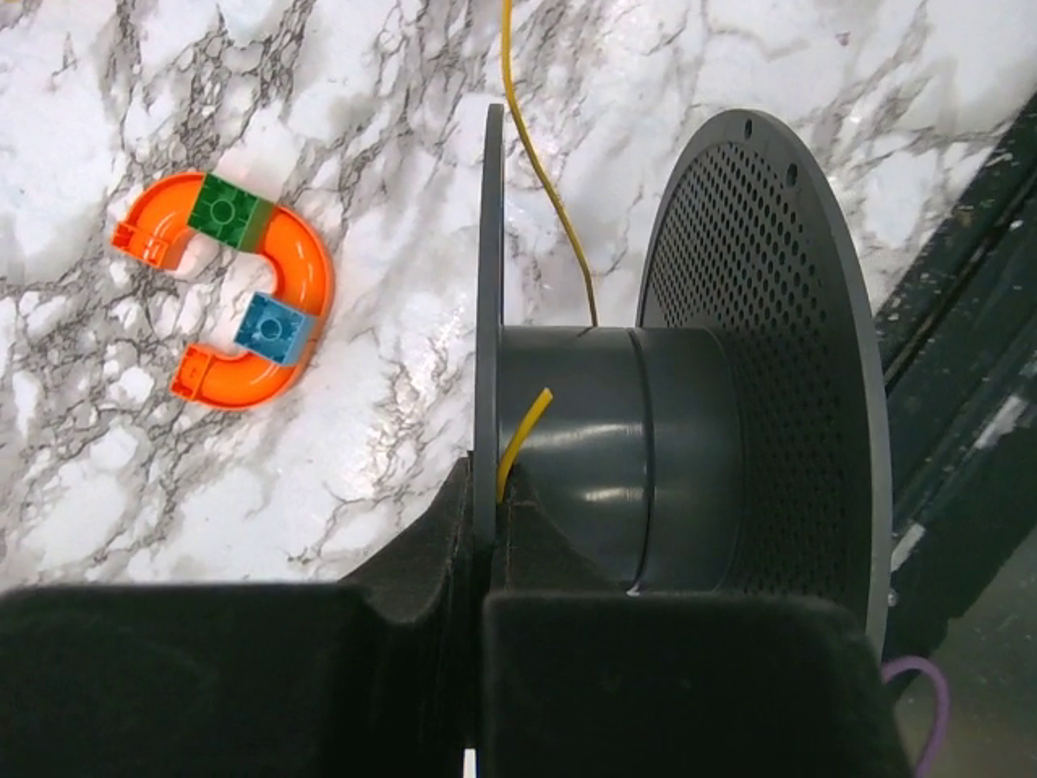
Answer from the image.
Let's figure out how wide the blue block at (276, 331) is.
1.4 inches
the depth at the blue block at (276, 331)?
14.1 inches
Tell me how far it is between the blue block at (276, 331) and the black perforated plastic spool at (754, 266).
11.2 inches
How far is the black perforated plastic spool from me, looking through this camera?
6.0 inches
